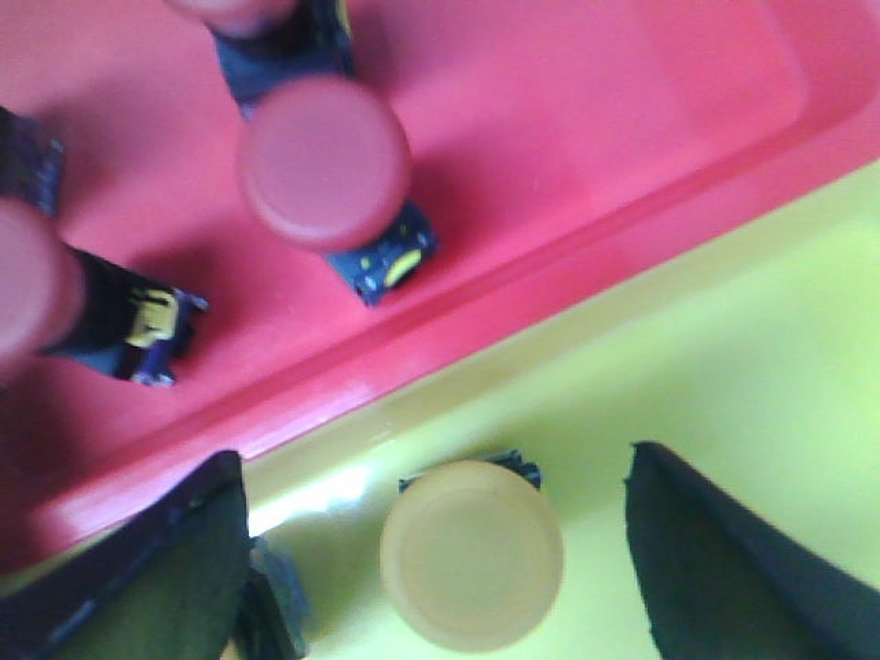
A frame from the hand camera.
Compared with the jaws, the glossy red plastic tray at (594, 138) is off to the right.
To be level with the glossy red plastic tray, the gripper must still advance 13.8 centimetres.
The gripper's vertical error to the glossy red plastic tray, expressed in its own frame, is 4.6 centimetres up.
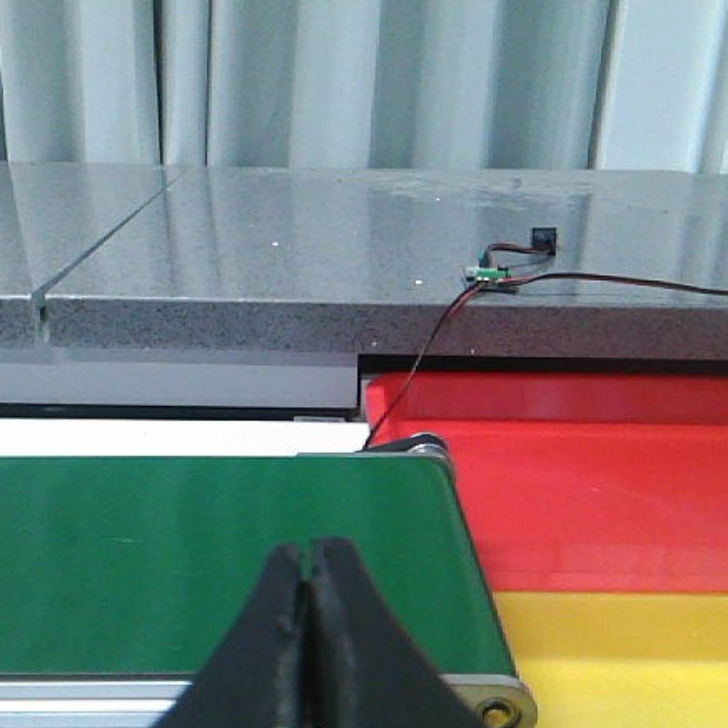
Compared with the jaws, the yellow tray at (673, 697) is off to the right.
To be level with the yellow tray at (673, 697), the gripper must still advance 18.7 centimetres.
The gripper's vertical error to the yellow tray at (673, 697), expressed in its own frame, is 17.9 centimetres down.
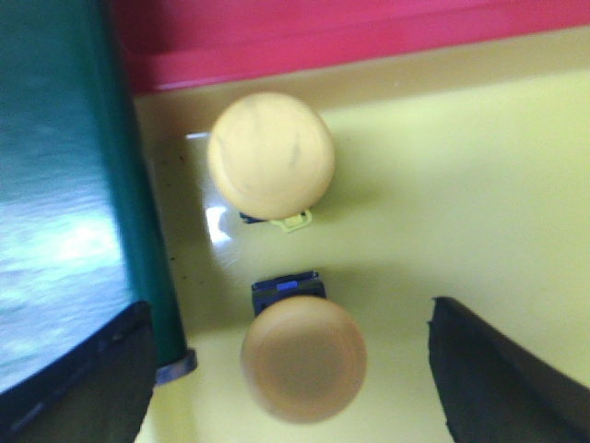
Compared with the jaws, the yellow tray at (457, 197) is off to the right.
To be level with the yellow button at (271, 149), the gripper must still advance 3.5 centimetres.
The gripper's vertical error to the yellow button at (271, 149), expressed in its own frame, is 4.0 centimetres up.
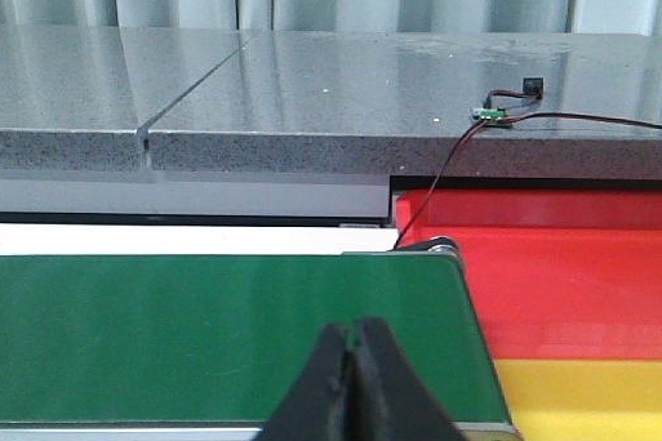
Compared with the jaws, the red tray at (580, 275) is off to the right.
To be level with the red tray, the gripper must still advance 36.9 centimetres.
